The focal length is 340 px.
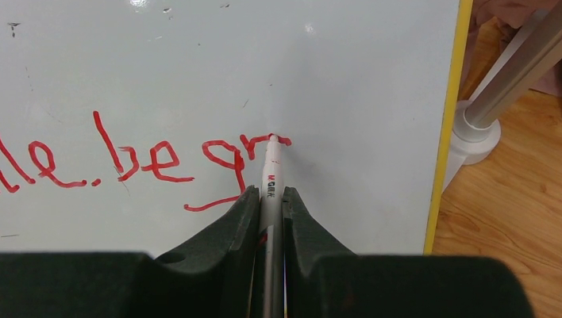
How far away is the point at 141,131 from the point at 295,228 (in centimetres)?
12.3

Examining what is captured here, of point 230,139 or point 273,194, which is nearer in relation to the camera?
point 273,194

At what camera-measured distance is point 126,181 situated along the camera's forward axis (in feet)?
0.660

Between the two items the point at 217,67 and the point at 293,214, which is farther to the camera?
the point at 217,67

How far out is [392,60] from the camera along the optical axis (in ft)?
0.541

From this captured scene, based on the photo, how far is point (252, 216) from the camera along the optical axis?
0.111 meters

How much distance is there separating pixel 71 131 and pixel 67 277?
0.583 ft

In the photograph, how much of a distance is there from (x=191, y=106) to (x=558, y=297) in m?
0.335

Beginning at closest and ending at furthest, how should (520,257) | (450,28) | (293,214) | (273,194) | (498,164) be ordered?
(293,214)
(273,194)
(450,28)
(520,257)
(498,164)

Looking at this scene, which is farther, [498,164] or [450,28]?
[498,164]

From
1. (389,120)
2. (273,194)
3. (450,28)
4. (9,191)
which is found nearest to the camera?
(273,194)

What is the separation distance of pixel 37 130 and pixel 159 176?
2.64 inches

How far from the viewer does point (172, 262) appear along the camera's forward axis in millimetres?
71

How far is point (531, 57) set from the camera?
20.8 centimetres

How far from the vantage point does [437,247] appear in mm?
307

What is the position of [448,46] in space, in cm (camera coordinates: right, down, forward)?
(8.1, -5.4, 16.2)

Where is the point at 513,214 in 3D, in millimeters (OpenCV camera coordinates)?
(216, 52, 312)

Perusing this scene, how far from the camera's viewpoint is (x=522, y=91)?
0.792 feet

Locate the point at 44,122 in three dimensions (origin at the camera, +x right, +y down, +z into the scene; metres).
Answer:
(-0.125, -0.019, 0.181)

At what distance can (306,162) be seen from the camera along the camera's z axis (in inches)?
7.70

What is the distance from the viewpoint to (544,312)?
282mm

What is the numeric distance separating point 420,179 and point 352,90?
7.4 centimetres

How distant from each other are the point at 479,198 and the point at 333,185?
19.5 centimetres
